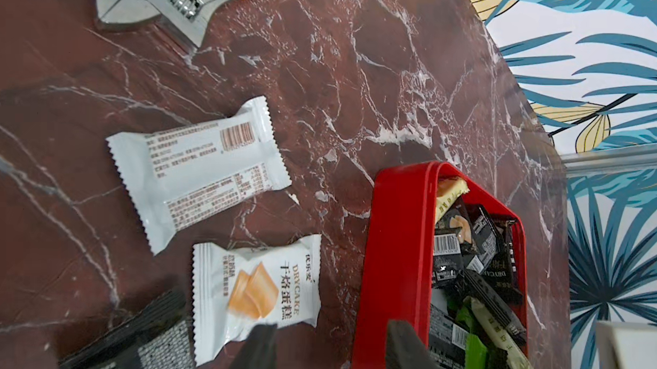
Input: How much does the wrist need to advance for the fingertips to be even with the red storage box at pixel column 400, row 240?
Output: 6 in
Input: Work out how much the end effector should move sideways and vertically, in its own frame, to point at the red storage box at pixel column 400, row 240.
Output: 2 in to the right; 4 in down
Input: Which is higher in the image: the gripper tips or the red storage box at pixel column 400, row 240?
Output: the red storage box at pixel column 400, row 240
